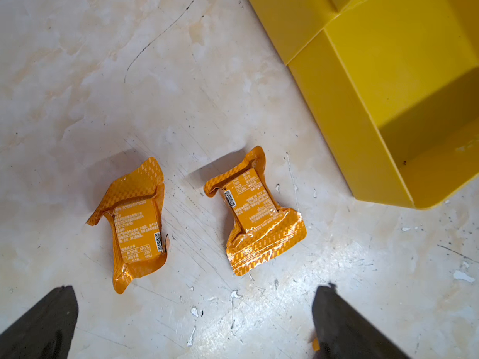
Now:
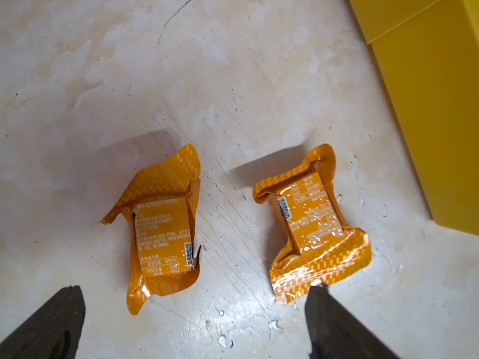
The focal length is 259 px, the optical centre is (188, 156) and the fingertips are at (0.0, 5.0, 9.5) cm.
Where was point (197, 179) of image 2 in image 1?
[161, 184]
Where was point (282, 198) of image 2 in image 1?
[227, 191]
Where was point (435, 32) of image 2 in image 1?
[319, 57]
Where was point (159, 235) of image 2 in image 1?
[134, 230]
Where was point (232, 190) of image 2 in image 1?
[191, 190]
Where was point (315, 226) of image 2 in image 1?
[255, 210]
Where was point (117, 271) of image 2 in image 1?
[105, 264]
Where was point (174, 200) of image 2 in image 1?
[144, 201]
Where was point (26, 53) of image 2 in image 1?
[22, 101]
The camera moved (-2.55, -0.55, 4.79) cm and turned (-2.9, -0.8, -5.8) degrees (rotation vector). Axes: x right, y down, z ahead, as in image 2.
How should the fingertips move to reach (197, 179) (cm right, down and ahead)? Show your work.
Same point in image 1: (161, 184)
Lens distortion: small
Without the rotation = (161, 184) rotated by (2.9, 0.8, 5.8) degrees = (163, 168)
Disparity in x = 163 - 197 = -34 px
Pixels from centre = 163 - 188 = -25 px
Depth = (focal length * move right - pixels from centre * move ahead) / disparity = (259 * (-2.55) - (-25) * 4.79) / (-34) = (-660.45 - (-119.75)) / (-34) = -540.7 / (-34) = 15.9 cm
Right of the camera = (x - centre x) * depth / focal length = (197 - 188) * 15.9 / 259 = 0.6 cm
Down from the camera = (y - centre y) * depth / focal length = (179 - 156) * 15.9 / 259 = 1.4 cm
Offset = (right, down, depth) - fingertips = (0.6, 1.4, 15.9) - (0.0, 5.0, 9.5) = (0.6, -3.6, 6.4) cm
Would closing now pinch that exact spot? no
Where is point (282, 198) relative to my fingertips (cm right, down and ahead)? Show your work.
Same point in image 1: (227, 191)
Lens distortion: small
Without the rotation = (227, 191) rotated by (2.9, 0.8, 5.8) degrees = (227, 182)
Disparity in x = 227 - 282 = -55 px
Pixels from centre = 227 - 188 = 39 px
Depth = (focal length * move right - pixels from centre * move ahead) / disparity = (259 * (-2.55) - 39 * 4.79) / (-55) = (-660.45 - 186.81) / (-55) = -847.26 / (-55) = 15.4 cm
Right of the camera = (x - centre x) * depth / focal length = (282 - 188) * 15.4 / 259 = 5.6 cm
Down from the camera = (y - centre y) * depth / focal length = (198 - 156) * 15.4 / 259 = 2.5 cm
Offset = (right, down, depth) - fingertips = (5.6, 2.5, 15.4) - (0.0, 5.0, 9.5) = (5.6, -2.5, 5.9) cm
Would closing now pinch that exact spot? no
